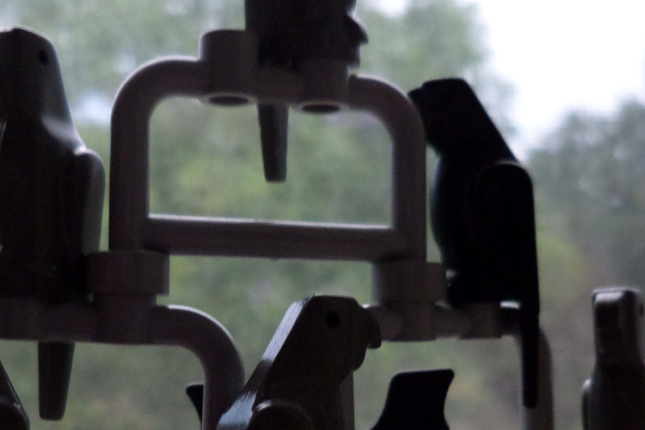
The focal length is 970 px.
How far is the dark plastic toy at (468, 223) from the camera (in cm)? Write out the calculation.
Endpoints: (470, 86), (523, 402)
Actual size ≈ 2.9 cm
Apparent size = √((523 − 470)² + (402 − 86)²) = 320 px
Depth = focal length × actual size ÷ apparent size = 970 × 2.9 ÷ 320 = 8.8 cm
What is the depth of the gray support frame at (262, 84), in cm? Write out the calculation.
Endpoints: (110, 145), (424, 145)
Actual size ≈ 2.6 cm
Apparent size = 424 − 110 = 314 px
Depth = focal length × actual size ÷ apparent size = 970 × 2.6 ÷ 314 = 8.0 cm
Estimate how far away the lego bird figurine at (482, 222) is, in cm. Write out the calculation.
Endpoints: (470, 86), (524, 405)
Actual size ≈ 2.9 cm
Apparent size = √((524 − 470)² + (405 − 86)²) = 324 px
Depth = focal length × actual size ÷ apparent size = 970 × 2.9 ÷ 324 = 8.7 cm
